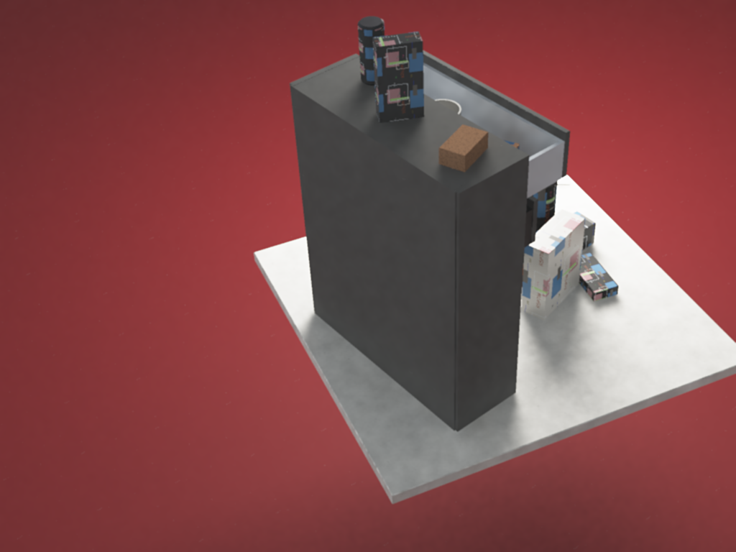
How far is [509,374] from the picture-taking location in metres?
2.456

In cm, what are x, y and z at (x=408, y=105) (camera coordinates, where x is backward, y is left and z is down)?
(-218.6, -7.9, -33.3)

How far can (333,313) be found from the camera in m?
2.659

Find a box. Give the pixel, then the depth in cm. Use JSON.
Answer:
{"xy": [463, 148], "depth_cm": 205.7}

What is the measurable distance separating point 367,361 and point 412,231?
20.09 inches

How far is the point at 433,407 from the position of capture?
2.462 meters

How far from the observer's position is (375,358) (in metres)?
2.586

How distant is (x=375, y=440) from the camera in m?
2.424

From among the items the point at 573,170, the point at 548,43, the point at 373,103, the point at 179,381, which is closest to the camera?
the point at 373,103

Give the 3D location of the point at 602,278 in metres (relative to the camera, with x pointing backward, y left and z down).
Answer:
(-2.747, -0.576, 0.006)

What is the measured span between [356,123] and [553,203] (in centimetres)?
84.3

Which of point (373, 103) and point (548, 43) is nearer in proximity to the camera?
point (373, 103)

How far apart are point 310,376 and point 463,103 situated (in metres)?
1.447

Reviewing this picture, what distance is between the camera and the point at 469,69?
4.990m

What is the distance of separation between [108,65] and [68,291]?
62.71 inches

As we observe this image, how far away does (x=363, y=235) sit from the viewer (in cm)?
236.6

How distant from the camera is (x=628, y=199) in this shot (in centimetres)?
421.6

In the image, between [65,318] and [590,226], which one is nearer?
[590,226]
